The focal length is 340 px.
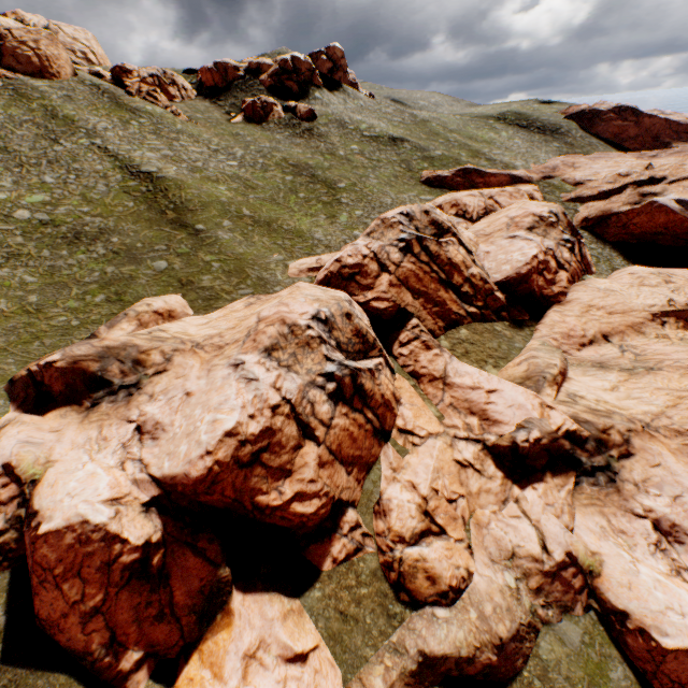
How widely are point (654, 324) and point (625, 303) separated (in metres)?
2.71

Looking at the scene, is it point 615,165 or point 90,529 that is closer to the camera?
point 90,529

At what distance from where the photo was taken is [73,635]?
13039 mm

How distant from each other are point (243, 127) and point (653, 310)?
59904 millimetres

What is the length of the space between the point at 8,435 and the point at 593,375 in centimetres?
3582

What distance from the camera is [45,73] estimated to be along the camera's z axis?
4700 cm

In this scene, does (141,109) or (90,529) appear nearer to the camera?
(90,529)

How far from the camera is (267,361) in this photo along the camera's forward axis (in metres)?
18.5

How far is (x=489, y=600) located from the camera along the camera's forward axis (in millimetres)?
15953

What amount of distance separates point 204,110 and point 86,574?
219ft

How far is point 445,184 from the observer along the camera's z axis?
5147cm

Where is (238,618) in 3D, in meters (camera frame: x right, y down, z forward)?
(-4.39, 11.40, 14.27)

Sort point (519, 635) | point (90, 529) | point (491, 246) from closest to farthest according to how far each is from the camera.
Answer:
1. point (90, 529)
2. point (519, 635)
3. point (491, 246)

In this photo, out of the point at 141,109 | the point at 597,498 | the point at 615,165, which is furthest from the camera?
the point at 615,165

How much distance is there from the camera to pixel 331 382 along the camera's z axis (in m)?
18.4

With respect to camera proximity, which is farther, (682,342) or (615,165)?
(615,165)

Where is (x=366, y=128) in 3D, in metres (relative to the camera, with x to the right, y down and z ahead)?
(3.90, -38.10, 60.81)

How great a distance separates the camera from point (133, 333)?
894 inches

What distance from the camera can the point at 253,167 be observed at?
155 feet

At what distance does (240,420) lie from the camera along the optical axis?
49.3ft

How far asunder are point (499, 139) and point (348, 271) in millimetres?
59766

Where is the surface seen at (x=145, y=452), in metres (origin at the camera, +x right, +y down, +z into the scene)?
(-9.57, 5.21, 16.59)

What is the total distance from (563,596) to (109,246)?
40.0 m
